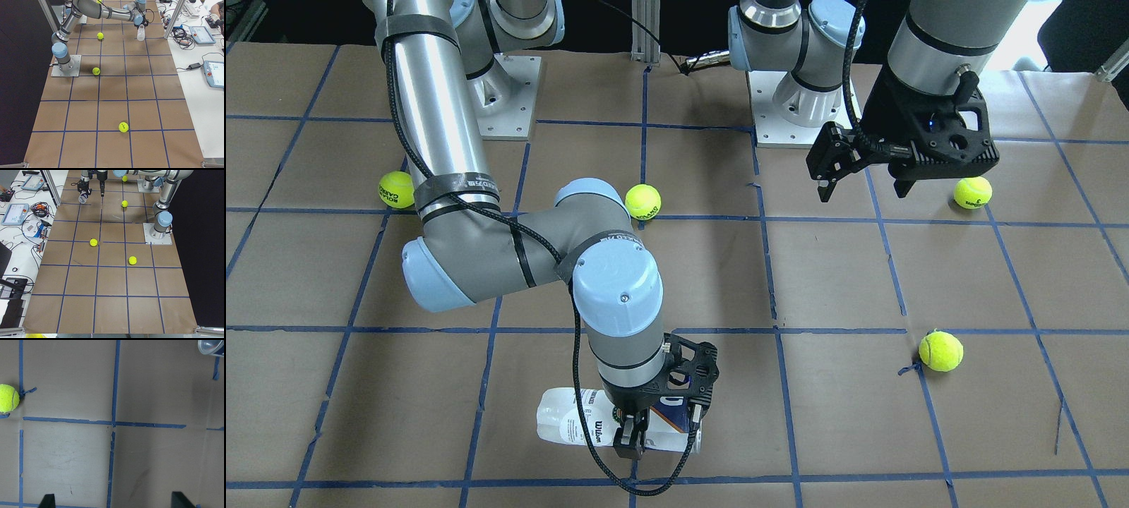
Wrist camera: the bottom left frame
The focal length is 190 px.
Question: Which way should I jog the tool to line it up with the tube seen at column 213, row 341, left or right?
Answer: right

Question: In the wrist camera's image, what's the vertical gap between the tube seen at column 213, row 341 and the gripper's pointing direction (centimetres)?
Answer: 21.6 centimetres up

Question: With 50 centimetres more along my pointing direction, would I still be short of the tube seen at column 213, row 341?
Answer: no

